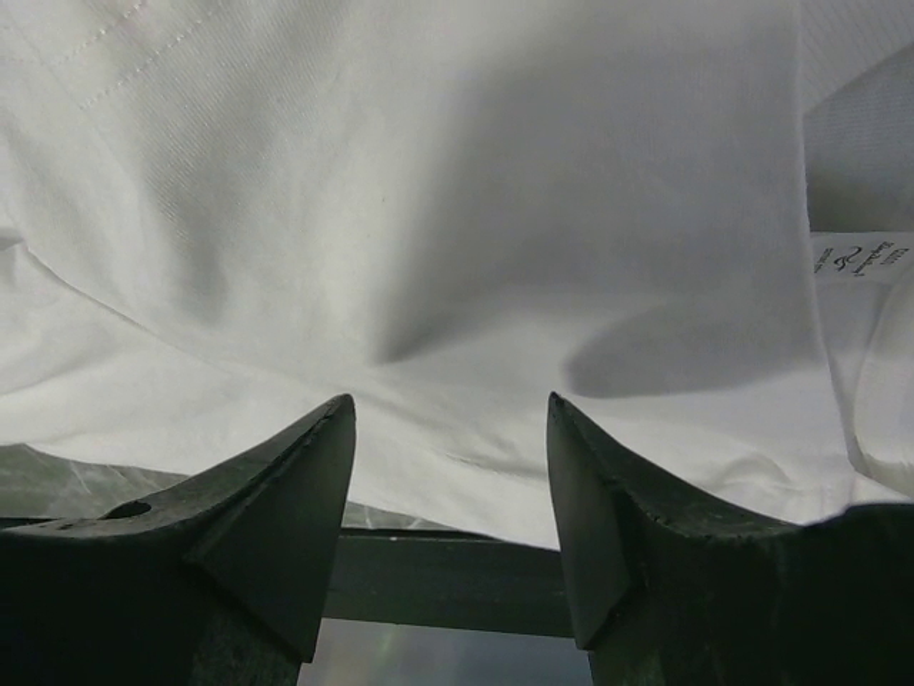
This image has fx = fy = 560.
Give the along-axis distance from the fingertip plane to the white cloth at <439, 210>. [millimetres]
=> Roughly 16 mm ahead of the tips.
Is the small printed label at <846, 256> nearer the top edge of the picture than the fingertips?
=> Yes.
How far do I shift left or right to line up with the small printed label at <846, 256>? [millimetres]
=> Close to 81 mm right.
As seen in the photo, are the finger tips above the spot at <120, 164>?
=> No.
